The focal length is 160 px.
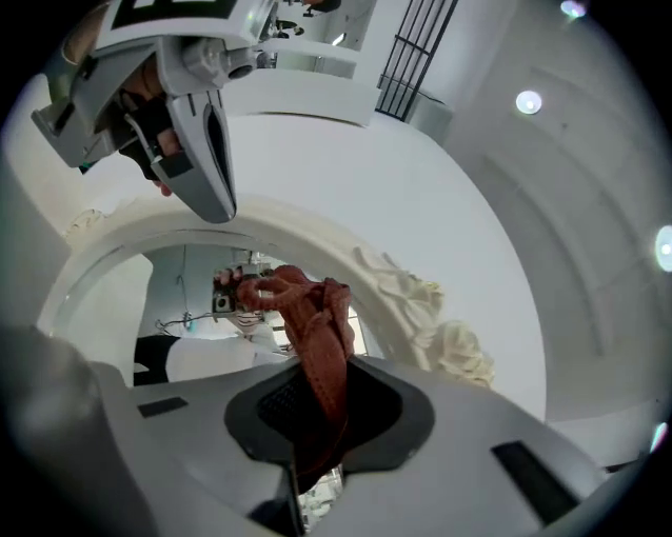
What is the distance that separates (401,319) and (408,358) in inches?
1.47

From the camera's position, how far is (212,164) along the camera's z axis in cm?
7.6

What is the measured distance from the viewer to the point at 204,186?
0.076 metres

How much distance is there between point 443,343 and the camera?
120mm

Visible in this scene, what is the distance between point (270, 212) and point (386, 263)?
14.3 cm

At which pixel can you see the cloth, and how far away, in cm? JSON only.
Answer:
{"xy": [318, 337], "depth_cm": 8.5}

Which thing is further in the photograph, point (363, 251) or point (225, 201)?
point (363, 251)

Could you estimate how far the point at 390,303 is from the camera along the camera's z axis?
14.4cm

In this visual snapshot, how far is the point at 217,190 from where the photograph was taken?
0.085 meters

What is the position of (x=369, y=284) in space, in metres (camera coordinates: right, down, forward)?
(0.032, 0.016, 0.152)

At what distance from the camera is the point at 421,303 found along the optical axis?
0.139 meters

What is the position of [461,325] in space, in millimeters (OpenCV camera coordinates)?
(123, 56, 127)

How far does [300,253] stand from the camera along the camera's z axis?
0.177m

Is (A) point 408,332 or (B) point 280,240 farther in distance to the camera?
(B) point 280,240

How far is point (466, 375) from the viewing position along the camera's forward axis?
101mm

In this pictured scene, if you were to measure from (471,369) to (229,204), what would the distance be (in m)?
0.244

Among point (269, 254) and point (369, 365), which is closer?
point (369, 365)
